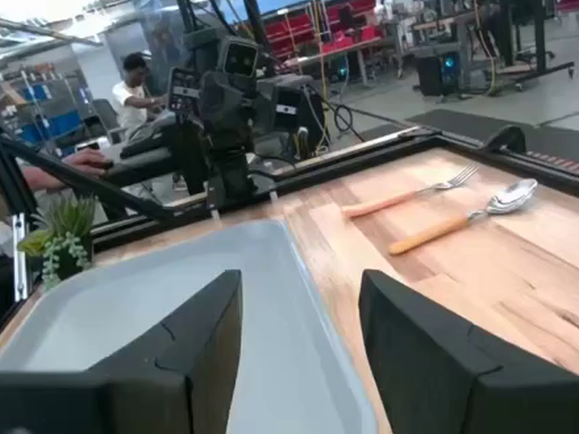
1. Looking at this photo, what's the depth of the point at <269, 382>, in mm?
Roughly 346 mm.
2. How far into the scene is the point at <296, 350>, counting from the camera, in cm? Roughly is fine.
The camera is 37 cm from the point at <296, 350>.
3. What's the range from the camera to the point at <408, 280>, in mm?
That's 431 mm.
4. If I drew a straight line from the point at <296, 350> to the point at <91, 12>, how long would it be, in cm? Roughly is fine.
About 528 cm apart.
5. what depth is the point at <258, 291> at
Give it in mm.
It's roughly 483 mm from the lens.
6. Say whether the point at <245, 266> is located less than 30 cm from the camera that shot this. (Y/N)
N
